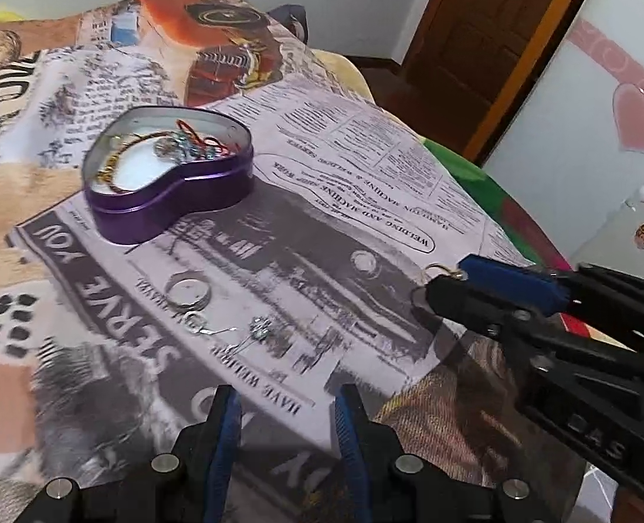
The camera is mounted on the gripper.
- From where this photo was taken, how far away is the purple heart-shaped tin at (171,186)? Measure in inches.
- 6.7 inches
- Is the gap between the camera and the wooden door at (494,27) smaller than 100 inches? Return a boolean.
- true
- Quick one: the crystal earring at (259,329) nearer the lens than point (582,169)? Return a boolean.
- true
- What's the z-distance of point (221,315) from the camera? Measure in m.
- 0.151 meters
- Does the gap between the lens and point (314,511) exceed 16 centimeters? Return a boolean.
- false
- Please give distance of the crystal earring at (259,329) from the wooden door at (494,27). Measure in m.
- 1.934 meters
